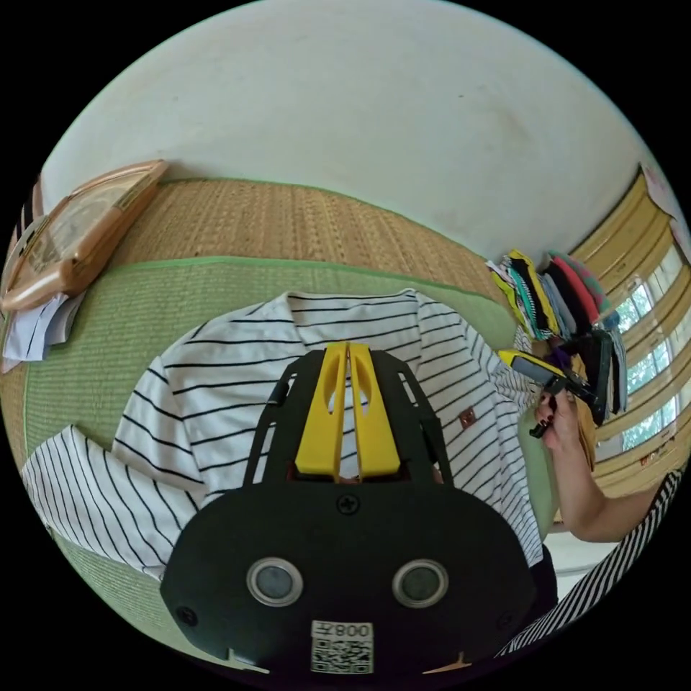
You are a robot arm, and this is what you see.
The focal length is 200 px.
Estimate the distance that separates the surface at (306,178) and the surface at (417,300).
43.9 cm
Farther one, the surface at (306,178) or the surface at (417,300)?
the surface at (306,178)
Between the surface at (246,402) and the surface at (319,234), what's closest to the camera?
the surface at (246,402)
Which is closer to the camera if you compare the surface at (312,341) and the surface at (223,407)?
the surface at (223,407)
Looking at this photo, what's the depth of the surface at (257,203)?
33.5 cm
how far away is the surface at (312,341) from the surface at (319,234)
24.5 cm
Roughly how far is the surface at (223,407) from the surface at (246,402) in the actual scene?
2.4 cm
